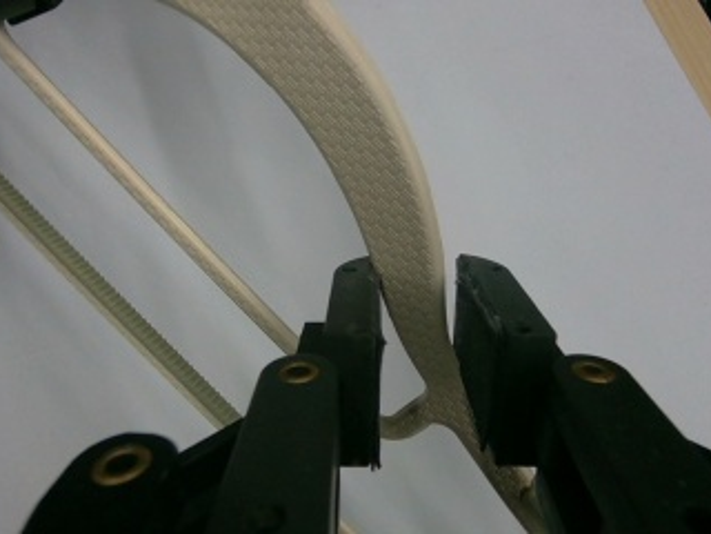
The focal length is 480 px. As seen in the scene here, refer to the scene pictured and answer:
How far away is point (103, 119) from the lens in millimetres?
233

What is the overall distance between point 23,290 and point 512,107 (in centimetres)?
27.5

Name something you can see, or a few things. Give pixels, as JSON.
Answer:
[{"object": "hanger", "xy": [349, 123]}]

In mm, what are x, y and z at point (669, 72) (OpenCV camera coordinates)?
(233, -144, 346)

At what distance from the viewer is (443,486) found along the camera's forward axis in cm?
21.8

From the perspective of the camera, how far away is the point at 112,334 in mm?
206

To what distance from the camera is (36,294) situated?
0.204m

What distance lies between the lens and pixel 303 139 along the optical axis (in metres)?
0.255

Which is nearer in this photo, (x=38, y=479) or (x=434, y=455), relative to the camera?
(x=38, y=479)

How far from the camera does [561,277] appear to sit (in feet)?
0.875

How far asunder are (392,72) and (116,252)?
0.180 metres

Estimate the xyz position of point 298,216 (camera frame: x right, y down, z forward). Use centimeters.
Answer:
(-2.8, -2.5, 24.2)

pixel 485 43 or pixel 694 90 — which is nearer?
pixel 485 43

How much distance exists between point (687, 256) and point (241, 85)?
28.6 centimetres

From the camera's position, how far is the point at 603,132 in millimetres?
310

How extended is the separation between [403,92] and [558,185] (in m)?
0.109

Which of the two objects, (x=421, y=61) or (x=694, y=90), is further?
(x=694, y=90)

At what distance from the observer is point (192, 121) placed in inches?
9.59
